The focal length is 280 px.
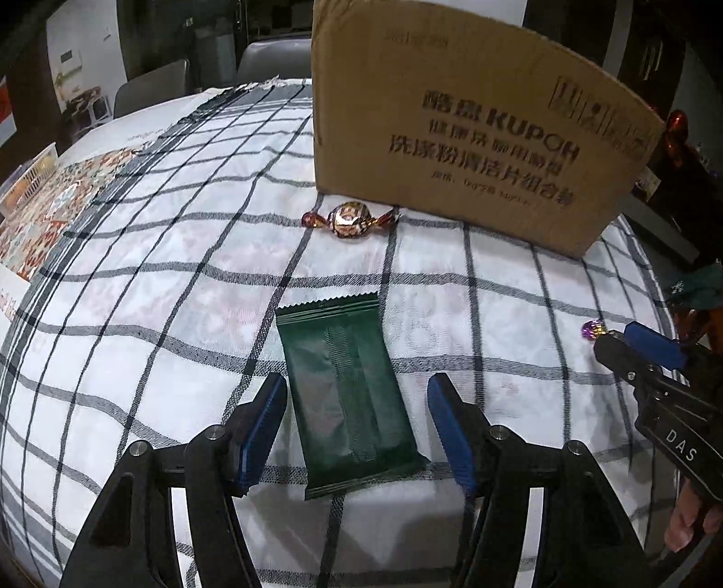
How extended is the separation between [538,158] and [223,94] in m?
0.612

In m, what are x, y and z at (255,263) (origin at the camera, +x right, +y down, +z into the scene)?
(-0.066, -0.019, 0.165)

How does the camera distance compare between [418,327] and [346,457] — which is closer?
[346,457]

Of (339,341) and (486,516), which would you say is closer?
(486,516)

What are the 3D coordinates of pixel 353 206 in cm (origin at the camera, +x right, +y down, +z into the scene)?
(-0.5, -5.6, 17.5)

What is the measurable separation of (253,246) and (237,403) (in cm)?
10.1

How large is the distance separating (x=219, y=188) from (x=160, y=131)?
0.309 meters

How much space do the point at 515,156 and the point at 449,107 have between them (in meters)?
0.051

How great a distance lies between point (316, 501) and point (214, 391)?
0.071m

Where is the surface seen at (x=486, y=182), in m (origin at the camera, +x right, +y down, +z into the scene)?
(0.084, -0.075, 0.164)

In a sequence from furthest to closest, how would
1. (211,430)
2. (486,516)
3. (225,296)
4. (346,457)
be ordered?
(225,296) → (346,457) → (211,430) → (486,516)

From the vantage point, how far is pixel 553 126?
11.4 centimetres

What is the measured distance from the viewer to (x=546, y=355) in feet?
0.462

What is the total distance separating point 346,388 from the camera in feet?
0.381

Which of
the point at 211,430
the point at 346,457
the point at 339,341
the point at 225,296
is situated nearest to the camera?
the point at 211,430

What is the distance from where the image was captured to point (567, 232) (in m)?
0.172

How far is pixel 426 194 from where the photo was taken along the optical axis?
186mm

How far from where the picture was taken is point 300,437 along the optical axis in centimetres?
10.6

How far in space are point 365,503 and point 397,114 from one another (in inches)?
7.91

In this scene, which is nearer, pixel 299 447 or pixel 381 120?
pixel 299 447

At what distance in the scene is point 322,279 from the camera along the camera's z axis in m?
0.162

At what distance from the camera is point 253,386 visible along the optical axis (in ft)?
0.402

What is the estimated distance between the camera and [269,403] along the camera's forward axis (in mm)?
95
